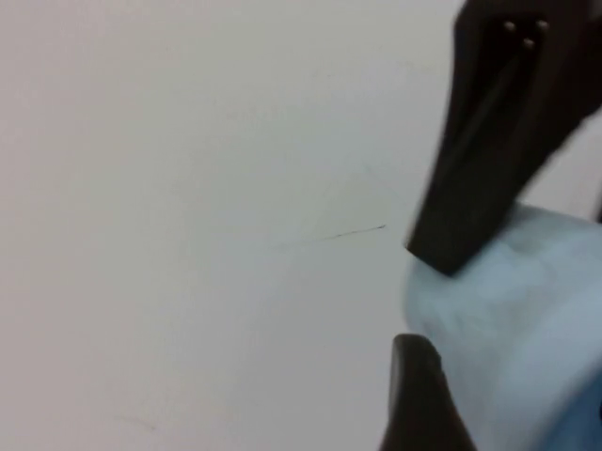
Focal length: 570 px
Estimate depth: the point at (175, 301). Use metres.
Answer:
About 0.320 metres.
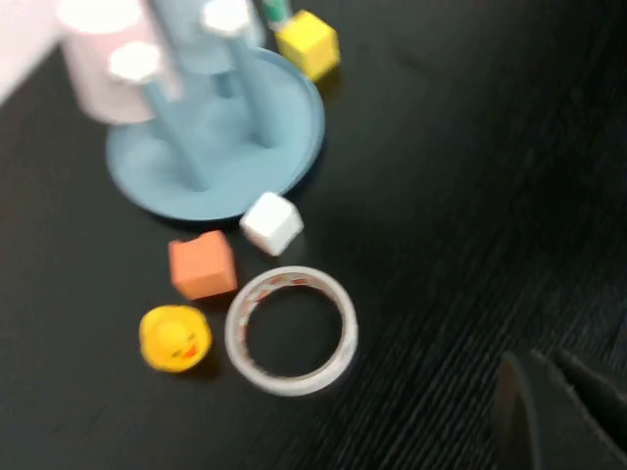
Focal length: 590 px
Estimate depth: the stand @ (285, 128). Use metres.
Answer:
About 0.530 metres.
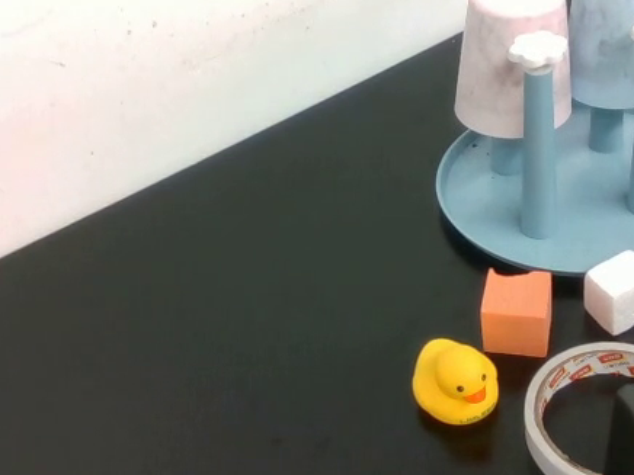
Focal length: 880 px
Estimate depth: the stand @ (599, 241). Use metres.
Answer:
About 0.566 metres.
